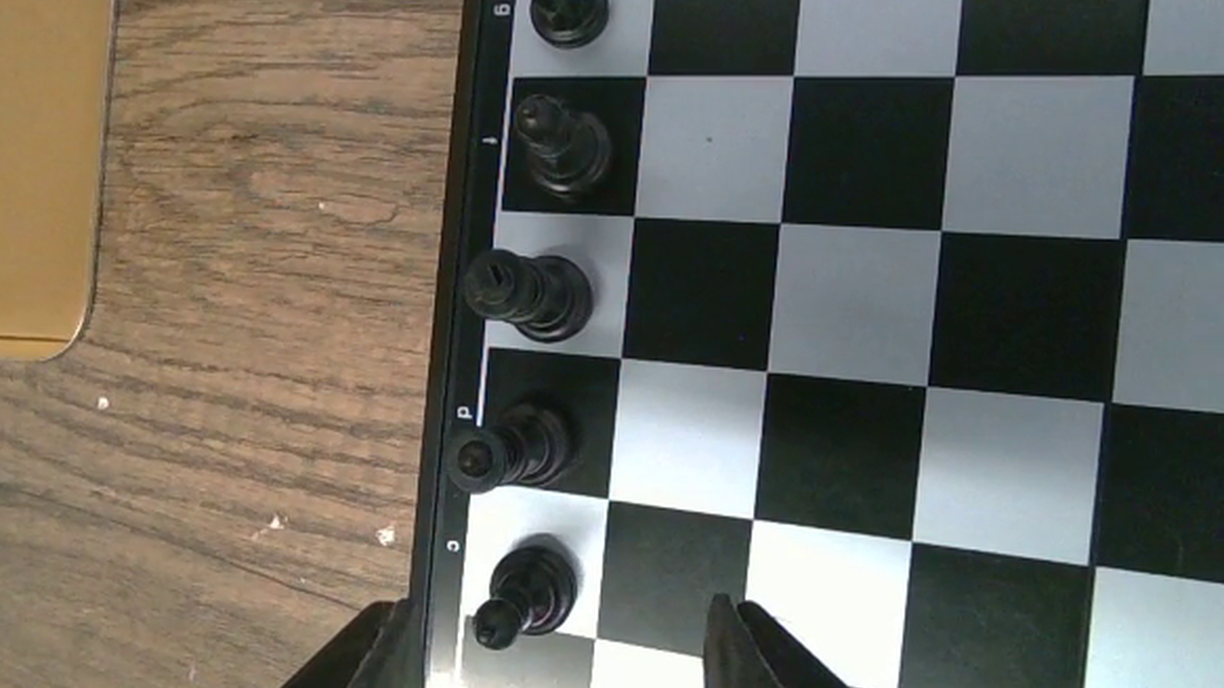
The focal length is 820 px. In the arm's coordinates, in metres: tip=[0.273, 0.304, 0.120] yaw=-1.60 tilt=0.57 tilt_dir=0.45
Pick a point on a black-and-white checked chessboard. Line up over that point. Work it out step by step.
Black-and-white checked chessboard: at (891, 382)
Going straight down, the gripper lands at: (674, 537)
Error right in the image ≈ 0.045 m
Error up in the image ≈ 0.033 m
Image right, in the arm's axes = (cos(yaw), sin(yaw)) = (cos(-1.60), sin(-1.60)) = (-0.029, -1.000)
Image up, in the arm's axes = (-sin(yaw), cos(yaw)) = (1.000, -0.029)
Move = error right × image right + error up × image up = 0.045 × (-0.029, -1.000) + 0.033 × (1.000, -0.029) = (0.032, -0.046) m
Goal = tip + move = (0.273, 0.304) + (0.032, -0.046) = (0.305, 0.258) m
Length of the move = √(0.032² + (-0.046)²) = 0.056 m
Already lined up (within 0.02 m)? 0.056 ≥ 0.02, so no
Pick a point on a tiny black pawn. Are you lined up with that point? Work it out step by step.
Tiny black pawn: at (532, 603)
Going straight down, the gripper lands at: (674, 537)
Error right in the image ≈ -0.028 m
Error up in the image ≈ -0.013 m
Image right, in the arm's axes = (cos(yaw), sin(yaw)) = (cos(-1.60), sin(-1.60)) = (-0.029, -1.000)
Image up, in the arm's axes = (-sin(yaw), cos(yaw)) = (1.000, -0.029)
Move = error right × image right + error up × image up = -0.028 × (-0.029, -1.000) + (-0.013) × (1.000, -0.029) = (-0.012, 0.028) m
Goal = tip + move = (0.273, 0.304) + (-0.012, 0.028) = (0.261, 0.332) m
Length of the move = √((-0.012)² + 0.028²) = 0.030 m
Lined up (within 0.02 m)? 0.030 ≥ 0.02, so no
